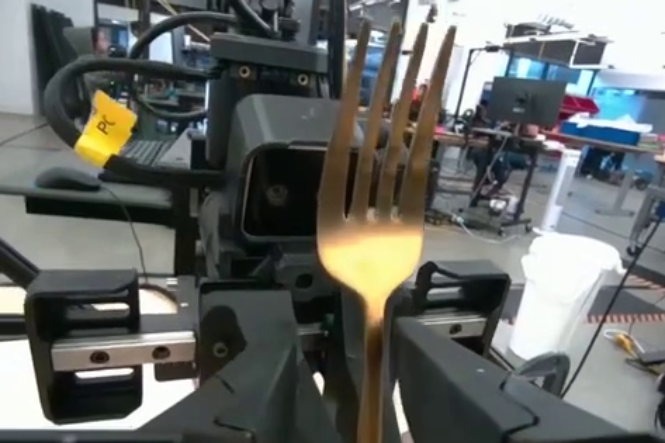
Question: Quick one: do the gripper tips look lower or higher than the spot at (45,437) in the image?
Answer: Higher.

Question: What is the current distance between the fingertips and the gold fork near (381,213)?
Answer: About 3.2 cm.

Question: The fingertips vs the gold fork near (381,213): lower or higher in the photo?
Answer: Lower.

